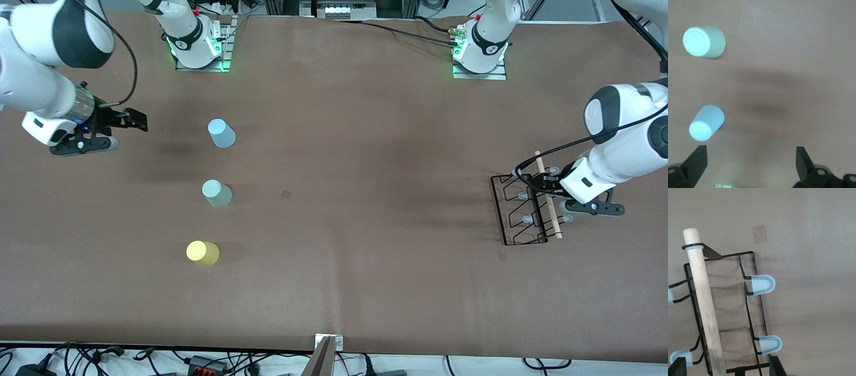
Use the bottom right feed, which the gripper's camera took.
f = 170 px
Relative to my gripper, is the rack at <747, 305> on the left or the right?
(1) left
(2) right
2
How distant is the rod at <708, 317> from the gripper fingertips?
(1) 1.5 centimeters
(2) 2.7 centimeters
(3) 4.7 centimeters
3
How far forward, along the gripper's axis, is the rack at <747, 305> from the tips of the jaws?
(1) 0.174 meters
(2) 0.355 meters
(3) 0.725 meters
1
